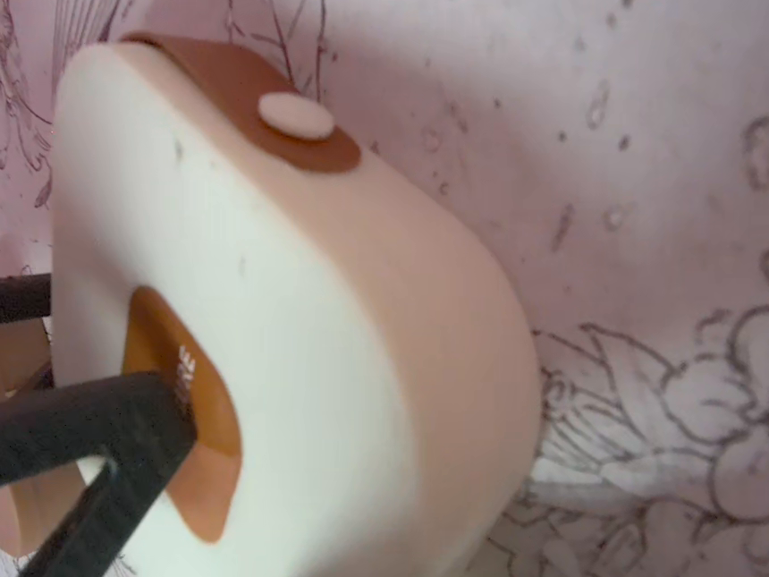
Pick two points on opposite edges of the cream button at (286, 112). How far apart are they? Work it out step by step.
Real size ~ 1.3 cm
Edge pixels: (257, 101), (334, 130)
Size in pixels = sqrt((334 - 257)**2 + (130 - 101)**2) = 82 px
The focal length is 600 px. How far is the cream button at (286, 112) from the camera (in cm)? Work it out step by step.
Distance = focal length * real size / size in pixels = 600 * 1.3 / 82 = 9.5 cm
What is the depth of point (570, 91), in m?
0.07
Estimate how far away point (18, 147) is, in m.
0.22
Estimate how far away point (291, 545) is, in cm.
9.2
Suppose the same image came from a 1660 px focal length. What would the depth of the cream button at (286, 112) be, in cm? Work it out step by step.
Distance = focal length * real size / size in pixels = 1660 * 1.3 / 82 = 26.3 cm
